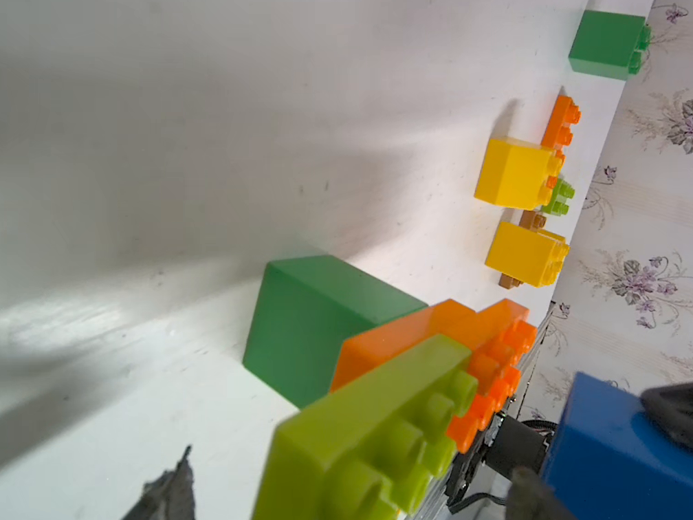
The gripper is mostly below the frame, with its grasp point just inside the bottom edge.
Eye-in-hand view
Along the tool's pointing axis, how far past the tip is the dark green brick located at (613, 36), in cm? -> 27.3 centimeters.
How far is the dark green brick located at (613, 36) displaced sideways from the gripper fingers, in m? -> Right: 0.178 meters.
